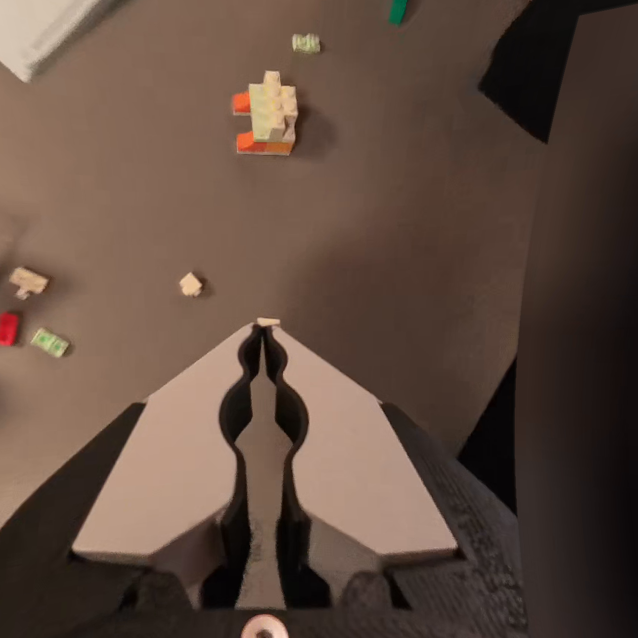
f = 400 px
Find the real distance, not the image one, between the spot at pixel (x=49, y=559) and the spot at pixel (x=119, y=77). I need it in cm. My estimate is 27cm.
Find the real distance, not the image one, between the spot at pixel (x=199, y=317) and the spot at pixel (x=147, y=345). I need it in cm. My estimate is 3cm.
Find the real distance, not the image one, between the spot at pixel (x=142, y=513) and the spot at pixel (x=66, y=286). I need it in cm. My estimate is 19cm.
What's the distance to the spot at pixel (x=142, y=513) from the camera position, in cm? 6cm or so.
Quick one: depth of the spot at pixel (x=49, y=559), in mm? Close to 53mm.
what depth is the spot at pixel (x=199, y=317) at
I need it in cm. It's roughly 23cm from the lens.
